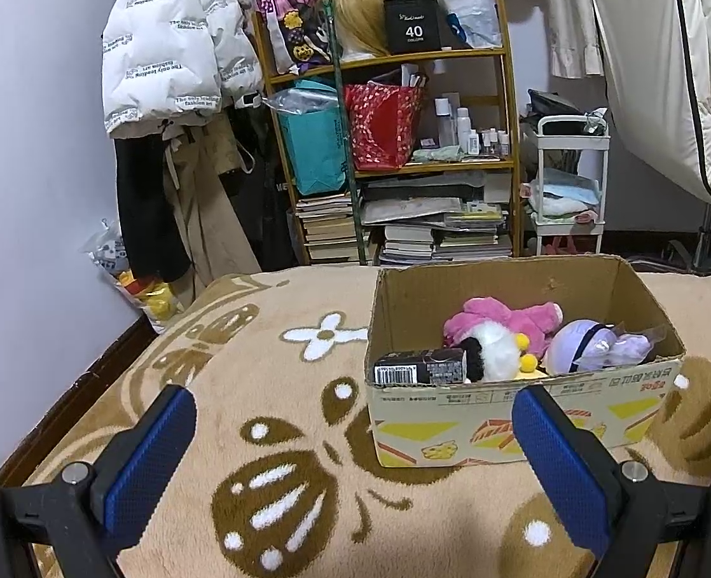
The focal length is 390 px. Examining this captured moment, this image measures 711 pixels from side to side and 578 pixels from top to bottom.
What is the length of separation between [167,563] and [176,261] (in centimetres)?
99.5

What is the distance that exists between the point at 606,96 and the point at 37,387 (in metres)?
1.956

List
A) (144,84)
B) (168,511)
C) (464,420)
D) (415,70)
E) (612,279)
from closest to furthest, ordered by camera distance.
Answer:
(464,420), (168,511), (612,279), (144,84), (415,70)

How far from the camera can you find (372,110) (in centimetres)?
100.1

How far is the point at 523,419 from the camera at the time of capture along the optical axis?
101 mm

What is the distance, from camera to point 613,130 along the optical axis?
1.082 meters

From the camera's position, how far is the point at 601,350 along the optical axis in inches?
10.51

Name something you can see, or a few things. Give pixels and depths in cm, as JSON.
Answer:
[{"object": "black carton", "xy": [421, 368], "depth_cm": 26.6}, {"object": "cluttered wooden shelf", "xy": [399, 149], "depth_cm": 105.4}, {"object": "lilac plush", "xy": [589, 349], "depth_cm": 27.4}, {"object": "white cart", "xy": [570, 180], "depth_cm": 96.7}, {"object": "white jacket", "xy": [170, 47], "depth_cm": 70.3}, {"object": "pink plush", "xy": [500, 315], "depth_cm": 34.4}]

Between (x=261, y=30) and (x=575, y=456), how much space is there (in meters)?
1.178

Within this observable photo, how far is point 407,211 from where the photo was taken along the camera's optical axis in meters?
1.166

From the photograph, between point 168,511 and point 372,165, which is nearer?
point 168,511

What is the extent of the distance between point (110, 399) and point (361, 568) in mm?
390

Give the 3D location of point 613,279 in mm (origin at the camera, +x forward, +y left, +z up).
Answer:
(331, -257, 8)

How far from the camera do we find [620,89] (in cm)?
76.9

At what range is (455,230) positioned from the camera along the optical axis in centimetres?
114.6

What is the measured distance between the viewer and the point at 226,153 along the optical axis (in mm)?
1100

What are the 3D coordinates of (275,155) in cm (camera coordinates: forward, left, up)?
(123.7, 26.8, 44.4)

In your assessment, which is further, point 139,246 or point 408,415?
point 139,246
